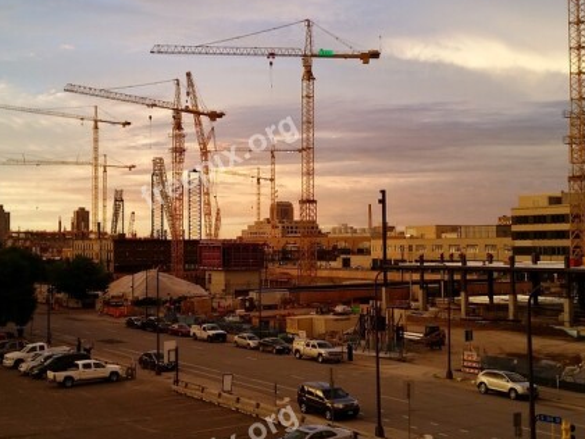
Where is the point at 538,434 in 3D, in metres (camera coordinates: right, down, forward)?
(9.44, 8.26, 30.56)

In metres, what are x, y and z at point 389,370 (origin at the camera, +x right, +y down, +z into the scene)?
(5.89, 9.20, 47.89)

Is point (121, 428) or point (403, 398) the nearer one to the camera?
point (121, 428)

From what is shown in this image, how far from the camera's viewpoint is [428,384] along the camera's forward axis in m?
42.9

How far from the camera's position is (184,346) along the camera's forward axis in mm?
59239

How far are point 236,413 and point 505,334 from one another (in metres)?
39.9

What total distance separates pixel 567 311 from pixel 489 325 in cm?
707

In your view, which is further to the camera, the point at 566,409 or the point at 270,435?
the point at 566,409

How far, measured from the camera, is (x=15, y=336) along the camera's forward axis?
61.1 metres

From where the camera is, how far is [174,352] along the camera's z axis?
46.1 metres

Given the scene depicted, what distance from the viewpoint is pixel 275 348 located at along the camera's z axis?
55.3 meters

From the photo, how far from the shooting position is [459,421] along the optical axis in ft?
108

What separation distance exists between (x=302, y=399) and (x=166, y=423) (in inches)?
238

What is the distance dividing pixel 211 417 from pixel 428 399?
1113cm

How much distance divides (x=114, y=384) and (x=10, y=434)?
12.5 meters

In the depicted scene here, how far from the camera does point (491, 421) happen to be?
33035mm

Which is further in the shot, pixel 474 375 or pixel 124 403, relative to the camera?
pixel 474 375

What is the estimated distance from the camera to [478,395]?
39478mm

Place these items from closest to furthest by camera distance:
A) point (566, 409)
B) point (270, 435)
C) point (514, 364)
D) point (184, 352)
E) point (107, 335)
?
point (270, 435) < point (566, 409) < point (514, 364) < point (184, 352) < point (107, 335)

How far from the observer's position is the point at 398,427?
3171 centimetres

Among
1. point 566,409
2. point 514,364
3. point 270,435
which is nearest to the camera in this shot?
point 270,435

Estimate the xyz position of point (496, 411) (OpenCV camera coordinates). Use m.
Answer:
(9.05, 8.56, 35.21)

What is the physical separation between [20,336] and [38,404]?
26.6 meters
